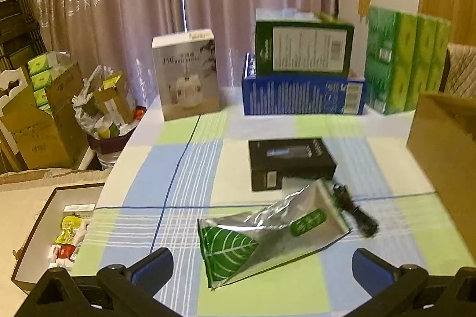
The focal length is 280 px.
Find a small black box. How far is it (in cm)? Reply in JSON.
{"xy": [275, 159], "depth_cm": 41.3}
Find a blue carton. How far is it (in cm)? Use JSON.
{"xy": [285, 93], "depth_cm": 57.0}
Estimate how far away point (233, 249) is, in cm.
30.4
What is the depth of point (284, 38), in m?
0.49
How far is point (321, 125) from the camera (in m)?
0.57
